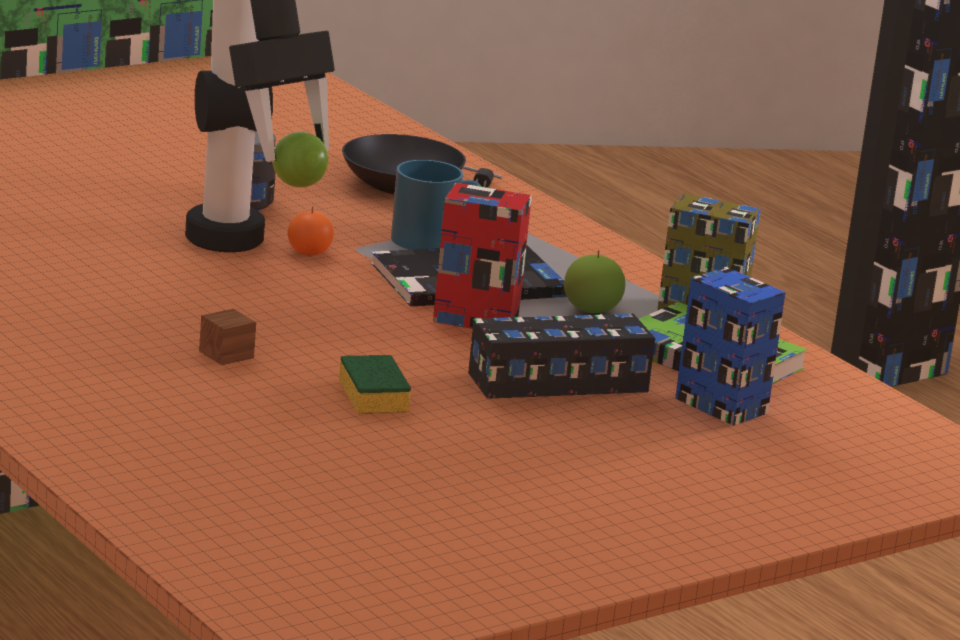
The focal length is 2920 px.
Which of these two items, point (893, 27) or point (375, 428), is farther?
point (893, 27)

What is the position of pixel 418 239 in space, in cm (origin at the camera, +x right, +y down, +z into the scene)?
(-8.4, -10.9, 397.4)

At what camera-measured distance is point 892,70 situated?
529.8cm

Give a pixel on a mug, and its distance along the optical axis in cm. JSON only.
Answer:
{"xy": [422, 202], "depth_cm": 395.3}

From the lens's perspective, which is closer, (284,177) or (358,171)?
(284,177)

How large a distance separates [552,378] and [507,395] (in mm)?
59

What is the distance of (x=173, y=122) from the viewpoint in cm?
437.9

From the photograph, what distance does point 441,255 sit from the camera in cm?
371.6

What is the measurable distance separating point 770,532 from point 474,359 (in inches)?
19.32

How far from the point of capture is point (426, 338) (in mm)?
3701

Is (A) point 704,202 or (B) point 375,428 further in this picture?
(A) point 704,202

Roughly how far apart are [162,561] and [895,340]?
2.767 meters

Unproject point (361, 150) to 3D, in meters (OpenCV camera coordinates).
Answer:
(-0.172, -0.246, 4.247)

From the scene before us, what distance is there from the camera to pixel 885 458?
3.493 m

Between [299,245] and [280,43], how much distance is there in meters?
0.443

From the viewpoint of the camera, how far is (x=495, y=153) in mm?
6691

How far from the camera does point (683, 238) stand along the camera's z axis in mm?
3797

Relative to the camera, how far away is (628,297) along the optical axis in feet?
12.783
